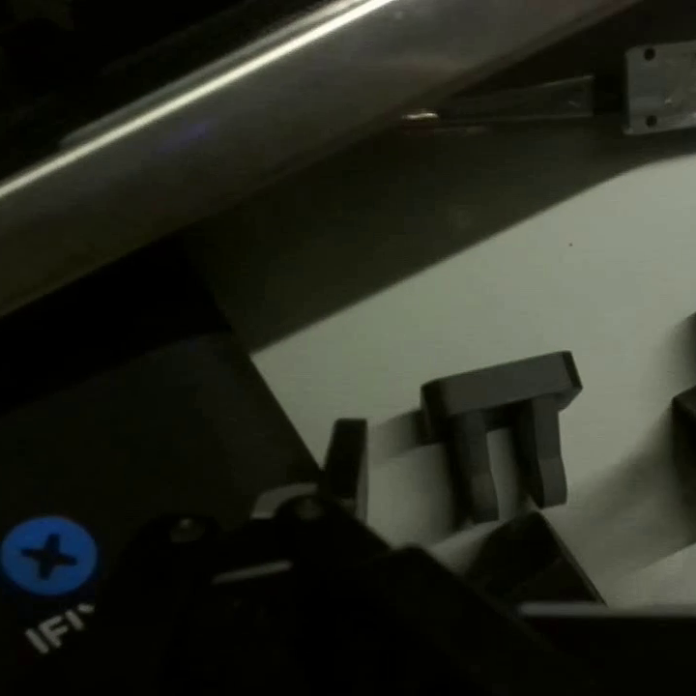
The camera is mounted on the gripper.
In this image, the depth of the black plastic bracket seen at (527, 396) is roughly 18.4 cm.
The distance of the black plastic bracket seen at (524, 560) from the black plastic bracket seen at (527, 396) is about 4.6 cm.
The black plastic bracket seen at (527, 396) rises 2.3 cm from the tabletop.
